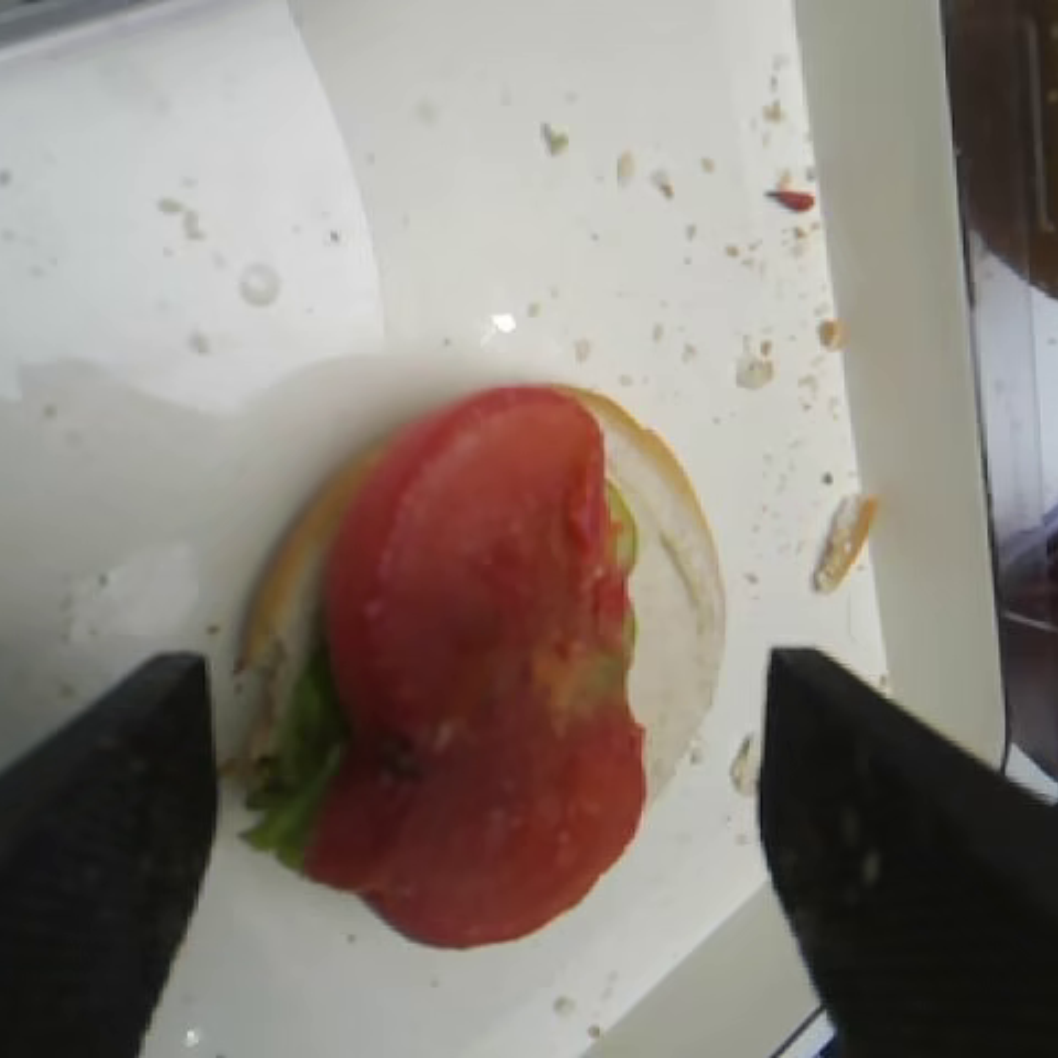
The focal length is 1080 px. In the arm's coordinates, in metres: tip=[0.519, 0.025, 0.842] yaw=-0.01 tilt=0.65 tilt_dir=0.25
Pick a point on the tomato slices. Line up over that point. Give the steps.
Tomato slices: pixel (481, 664)
Where the gripper would land: (380, 663)
Gap right in the image ≈ 0.016 m
Gap up in the image ≈ -0.004 m
Image right, in the arm's axes = (cos(yaw), sin(yaw)) = (cos(-0.01), sin(-0.01)) = (1.000, -0.010)
Image up, in the arm's axes = (-sin(yaw), cos(yaw)) = (0.010, 1.000)
Move = gap right * image right + gap up * image up = 0.016 * (1.000, -0.010) + (-0.004) * (0.010, 1.000) = (0.016, -0.004) m
New position = tip + move = (0.519, 0.025) + (0.016, -0.004) = (0.535, 0.021) m
Length of the move = sqrt(0.016^2 + (-0.004)^2) = 0.016 m
Lined up before the move (within 0.02 m)? 0.016 < 0.02, so yes
